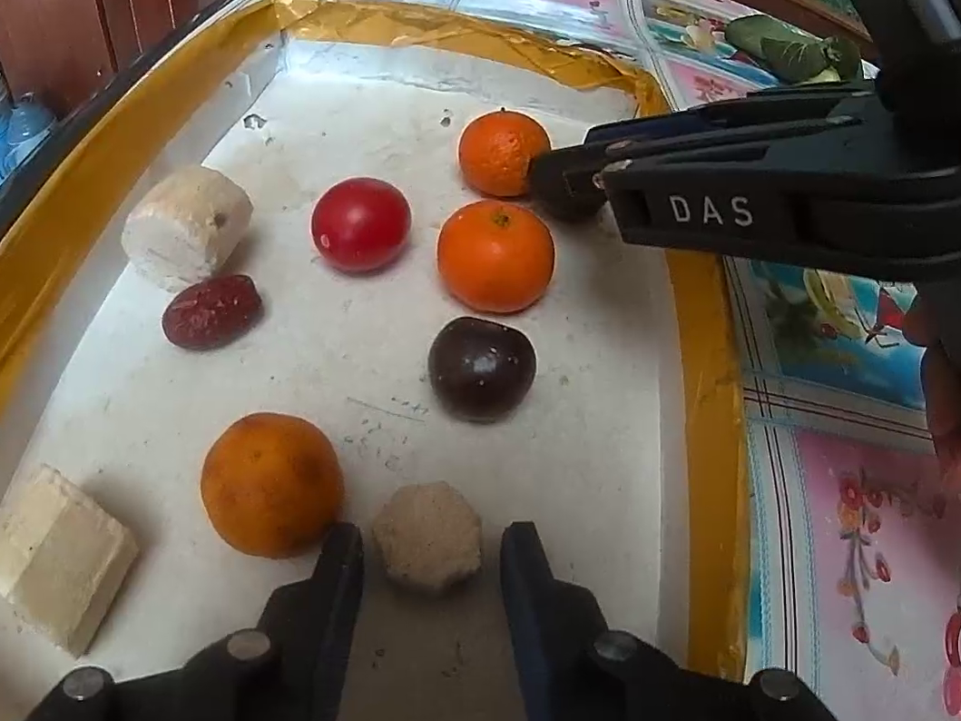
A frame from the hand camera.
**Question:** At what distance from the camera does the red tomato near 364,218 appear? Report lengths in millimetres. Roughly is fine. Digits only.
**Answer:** 158

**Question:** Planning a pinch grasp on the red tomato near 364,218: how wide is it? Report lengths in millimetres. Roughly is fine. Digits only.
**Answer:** 30

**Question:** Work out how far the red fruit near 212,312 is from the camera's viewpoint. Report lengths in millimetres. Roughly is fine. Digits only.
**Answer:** 147

